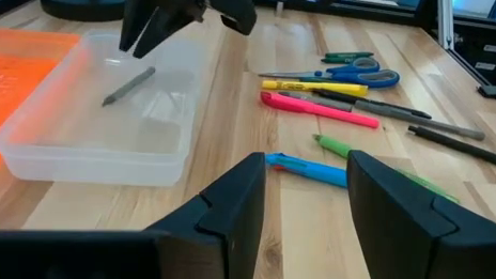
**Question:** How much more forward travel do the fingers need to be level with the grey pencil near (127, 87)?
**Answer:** roughly 10.8 in

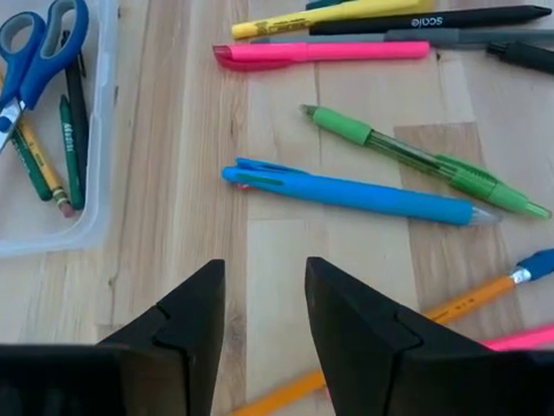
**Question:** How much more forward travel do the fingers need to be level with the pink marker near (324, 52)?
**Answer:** roughly 6.6 in

